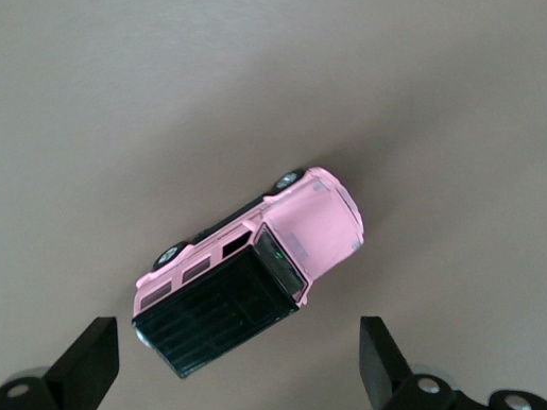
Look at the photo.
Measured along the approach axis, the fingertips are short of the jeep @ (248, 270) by 3cm.
